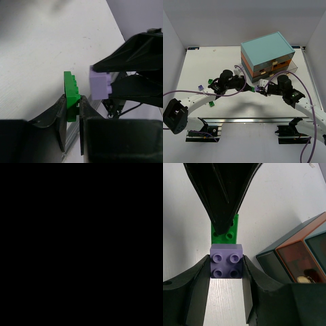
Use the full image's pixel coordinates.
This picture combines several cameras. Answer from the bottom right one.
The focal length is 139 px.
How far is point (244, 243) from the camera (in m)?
0.363
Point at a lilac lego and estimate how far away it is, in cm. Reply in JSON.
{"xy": [226, 261], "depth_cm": 13.2}
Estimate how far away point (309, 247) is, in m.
0.219
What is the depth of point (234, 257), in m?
0.132
